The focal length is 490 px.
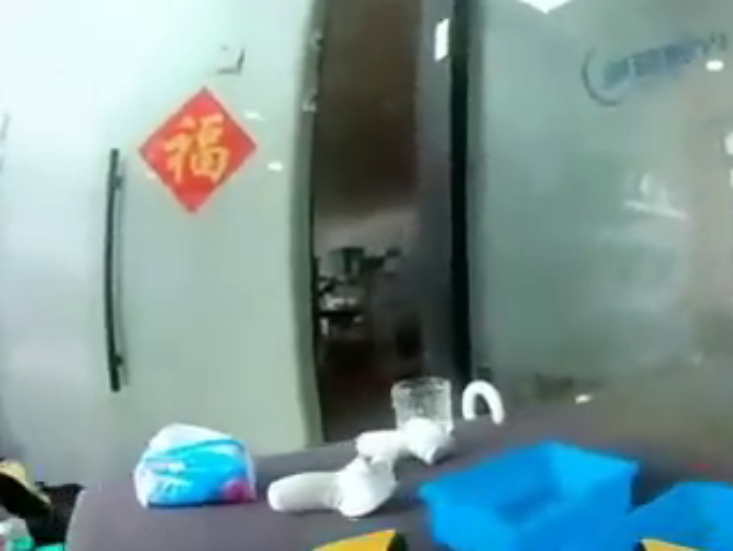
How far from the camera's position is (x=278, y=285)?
1722mm

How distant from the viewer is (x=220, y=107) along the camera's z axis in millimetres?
1649

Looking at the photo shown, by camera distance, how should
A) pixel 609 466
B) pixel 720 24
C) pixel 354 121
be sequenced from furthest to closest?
pixel 354 121 > pixel 720 24 > pixel 609 466

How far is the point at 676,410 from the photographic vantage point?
1.692 ft

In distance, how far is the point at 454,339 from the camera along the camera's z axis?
867 mm

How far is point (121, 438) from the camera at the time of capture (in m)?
1.51

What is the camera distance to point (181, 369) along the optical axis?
1.60 m

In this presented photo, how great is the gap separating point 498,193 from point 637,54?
13.52 inches

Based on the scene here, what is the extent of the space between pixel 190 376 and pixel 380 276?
77.7 cm

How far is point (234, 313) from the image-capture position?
166.9cm

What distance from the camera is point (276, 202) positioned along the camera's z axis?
1.72 m

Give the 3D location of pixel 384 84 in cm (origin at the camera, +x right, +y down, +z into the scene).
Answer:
(2.4, -52.8, 130.4)

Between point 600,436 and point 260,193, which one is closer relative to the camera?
point 600,436

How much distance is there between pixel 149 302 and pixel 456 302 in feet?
3.80

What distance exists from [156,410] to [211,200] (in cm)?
72.8

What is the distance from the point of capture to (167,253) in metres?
1.59

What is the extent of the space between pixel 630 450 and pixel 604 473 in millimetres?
192

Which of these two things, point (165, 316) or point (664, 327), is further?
point (165, 316)

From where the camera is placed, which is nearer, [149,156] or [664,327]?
[664,327]

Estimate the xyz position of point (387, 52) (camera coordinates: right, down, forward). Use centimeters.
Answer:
(2.1, -62.7, 129.8)

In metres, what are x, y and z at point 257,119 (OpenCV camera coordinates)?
(-0.421, -0.552, 1.694)

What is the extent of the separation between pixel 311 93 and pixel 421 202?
1023mm

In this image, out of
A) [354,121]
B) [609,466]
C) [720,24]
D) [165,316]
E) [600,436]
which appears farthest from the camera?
[165,316]
